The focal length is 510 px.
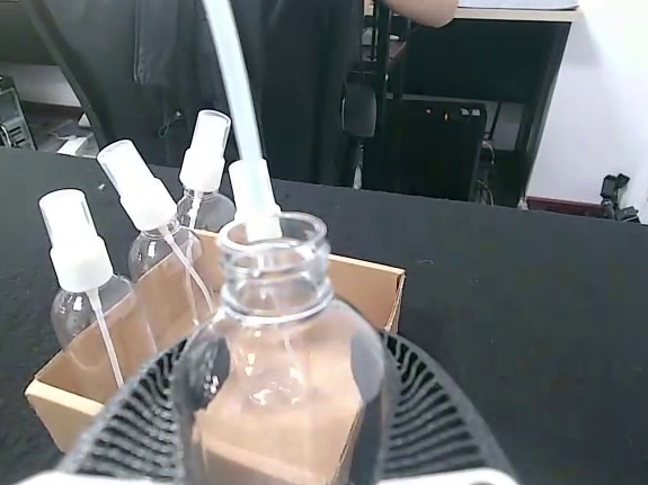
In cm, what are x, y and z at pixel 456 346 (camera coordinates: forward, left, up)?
(32.3, -8.3, -6.5)

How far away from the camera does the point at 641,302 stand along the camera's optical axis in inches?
13.54

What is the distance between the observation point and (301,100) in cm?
79.3

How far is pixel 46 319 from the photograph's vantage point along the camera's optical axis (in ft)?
1.134

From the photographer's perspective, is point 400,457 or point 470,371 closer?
point 400,457

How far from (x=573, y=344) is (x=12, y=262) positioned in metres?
0.408

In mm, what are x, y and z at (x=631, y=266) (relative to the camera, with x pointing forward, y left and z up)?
(373, -219, -17)

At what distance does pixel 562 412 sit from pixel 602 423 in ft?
0.064

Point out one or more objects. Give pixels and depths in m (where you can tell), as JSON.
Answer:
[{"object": "box", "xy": [376, 287], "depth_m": 0.316}, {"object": "uncapped bottle", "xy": [283, 316]}]

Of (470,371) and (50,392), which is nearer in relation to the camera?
(50,392)

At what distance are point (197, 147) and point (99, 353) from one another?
0.388 feet

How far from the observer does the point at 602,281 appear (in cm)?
36.0

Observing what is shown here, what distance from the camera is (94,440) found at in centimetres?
8.5

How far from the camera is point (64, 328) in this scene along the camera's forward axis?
0.225 metres

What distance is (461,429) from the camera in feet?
0.294

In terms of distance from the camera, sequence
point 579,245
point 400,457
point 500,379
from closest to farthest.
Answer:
point 400,457
point 500,379
point 579,245

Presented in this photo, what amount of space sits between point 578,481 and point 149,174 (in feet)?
0.838

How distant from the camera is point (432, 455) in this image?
0.086 m
